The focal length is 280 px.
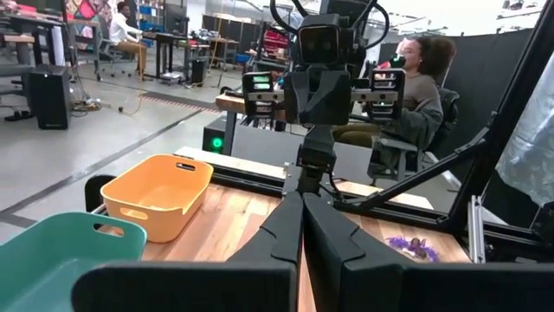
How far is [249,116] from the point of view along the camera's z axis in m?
0.368

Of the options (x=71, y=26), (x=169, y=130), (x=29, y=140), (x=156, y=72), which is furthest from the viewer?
(x=156, y=72)

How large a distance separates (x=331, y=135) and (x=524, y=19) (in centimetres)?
452.8

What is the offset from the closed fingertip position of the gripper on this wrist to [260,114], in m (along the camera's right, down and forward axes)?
(-0.033, -0.075, 0.256)

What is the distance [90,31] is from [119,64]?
3.522ft

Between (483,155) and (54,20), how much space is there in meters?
4.645

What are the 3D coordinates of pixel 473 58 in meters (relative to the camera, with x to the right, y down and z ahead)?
(2.337, -1.191, 3.318)

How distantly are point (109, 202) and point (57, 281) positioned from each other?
12.3 centimetres

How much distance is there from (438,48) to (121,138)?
9.840 feet

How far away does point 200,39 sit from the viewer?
5.331 metres

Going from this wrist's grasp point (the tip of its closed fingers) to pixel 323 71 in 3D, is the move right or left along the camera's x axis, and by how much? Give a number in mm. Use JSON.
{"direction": "right", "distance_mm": 38}

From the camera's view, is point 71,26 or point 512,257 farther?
point 71,26

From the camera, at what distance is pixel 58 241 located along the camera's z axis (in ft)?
1.302

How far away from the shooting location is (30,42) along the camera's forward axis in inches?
116.90

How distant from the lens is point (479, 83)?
312.7 cm

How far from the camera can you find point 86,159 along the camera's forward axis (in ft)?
8.098

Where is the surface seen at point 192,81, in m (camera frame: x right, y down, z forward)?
(-1.734, -1.549, 5.626)

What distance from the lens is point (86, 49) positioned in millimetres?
4974

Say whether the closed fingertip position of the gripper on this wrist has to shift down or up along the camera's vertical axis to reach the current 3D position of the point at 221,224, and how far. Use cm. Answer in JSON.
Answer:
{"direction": "down", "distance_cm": 11.5}

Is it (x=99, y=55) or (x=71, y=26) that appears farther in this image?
(x=99, y=55)

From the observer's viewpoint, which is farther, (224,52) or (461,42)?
(224,52)

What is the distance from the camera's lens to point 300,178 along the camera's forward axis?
2.298 feet

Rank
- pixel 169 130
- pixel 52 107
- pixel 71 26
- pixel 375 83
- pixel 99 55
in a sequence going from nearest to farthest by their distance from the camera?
pixel 375 83, pixel 52 107, pixel 169 130, pixel 71 26, pixel 99 55

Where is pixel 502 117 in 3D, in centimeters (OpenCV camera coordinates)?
(45.9, -8.3, 56.9)

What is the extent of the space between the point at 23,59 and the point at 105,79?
201.6 centimetres

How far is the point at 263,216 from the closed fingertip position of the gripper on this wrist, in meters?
0.520

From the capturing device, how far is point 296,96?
1.029ft
